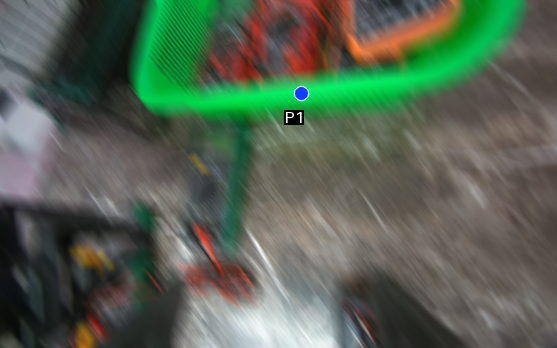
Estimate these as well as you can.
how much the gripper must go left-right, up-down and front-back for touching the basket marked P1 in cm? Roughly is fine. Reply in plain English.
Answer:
Looks like 2 cm to the right, 7 cm up and 12 cm forward.
